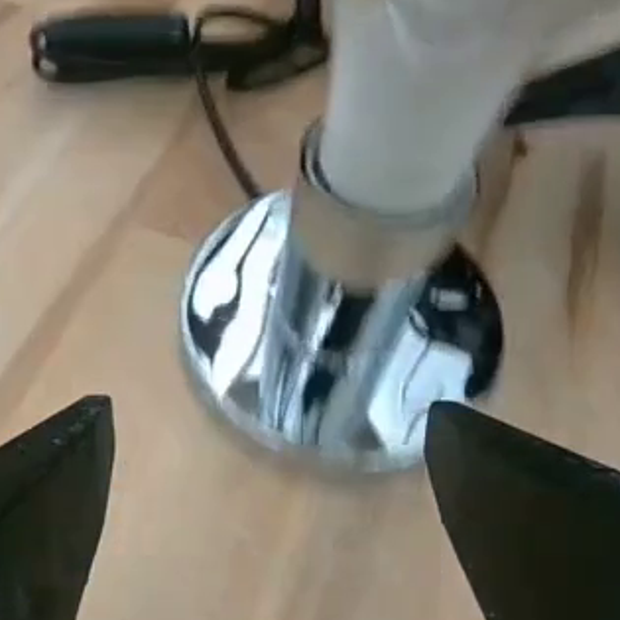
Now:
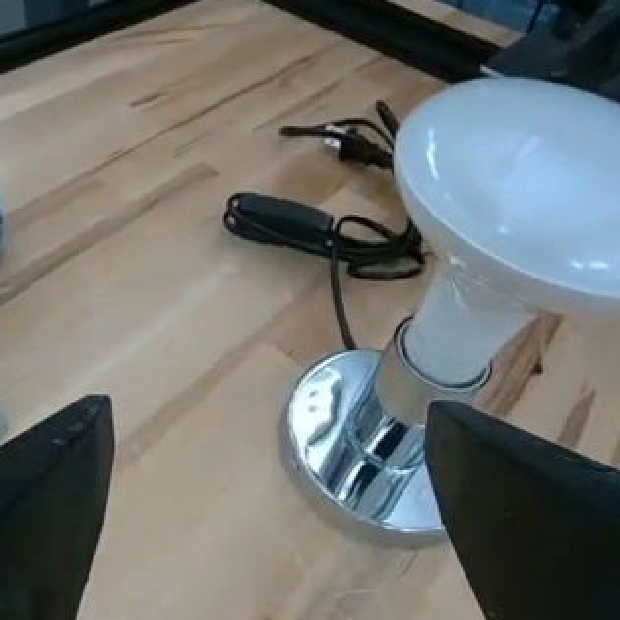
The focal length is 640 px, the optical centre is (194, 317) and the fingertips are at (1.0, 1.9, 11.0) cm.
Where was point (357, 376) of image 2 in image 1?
[271, 239]
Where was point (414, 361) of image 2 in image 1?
[343, 193]
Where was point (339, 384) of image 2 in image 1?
[248, 258]
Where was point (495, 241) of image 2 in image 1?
out of view
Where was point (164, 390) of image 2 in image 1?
[6, 343]
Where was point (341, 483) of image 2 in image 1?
[285, 406]
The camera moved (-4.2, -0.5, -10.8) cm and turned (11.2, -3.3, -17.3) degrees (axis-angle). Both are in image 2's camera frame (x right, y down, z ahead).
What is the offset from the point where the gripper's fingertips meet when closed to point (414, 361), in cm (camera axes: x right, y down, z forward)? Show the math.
Same point in image 1: (343, 193)
Lens distortion: small
Corrected for the turn = (343, 193) rotated by (-11.2, 3.3, 17.3) degrees = (392, 372)
Parallax in x = 392 − 414 = -22 px
Pixels from centre = 392 − 194 = 198 px
Depth = (focal length × move right − pixels from centre × move ahead) ÷ parallax = (640 × (-4.2) − 198 × (-10.8)) ÷ (-22) = (-2688 − (-2138.4)) ÷ (-22) = -549.6 ÷ (-22) = 25.0 cm
Right of the camera = (x − centre x) × depth ÷ focal length = (414 − 194) × 25.0 ÷ 640 = 8.6 cm
Down from the camera = (y − centre y) × depth ÷ focal length = (361 − 317) × 25.0 ÷ 640 = 1.7 cm
Offset = (right, down, depth) − fingertips = (8.6, 1.7, 25.0) − (1.0, 1.9, 11.0) = (7.6, -0.2, 14.0) cm
Would the fingertips close on that exact spot? no
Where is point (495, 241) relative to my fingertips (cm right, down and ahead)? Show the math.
Same point in image 1: out of view, so can't triangulate
Depth ≈ 17.0 cm
Right of the camera = (x − centre x) × depth ÷ focal length = (495 − 194) × 17.0 ÷ 640 = 8.0 cm
Down from the camera = (y − centre y) × depth ÷ focal length = (241 − 317) × 17.0 ÷ 640 = -2.0 cm
Offset = (right, down, depth) − fingertips = (8.0, -2.0, 17.0) − (1.0, 1.9, 11.0) = (7.0, -3.9, 6.0) cm
Would the fingertips close on that exact spot? no
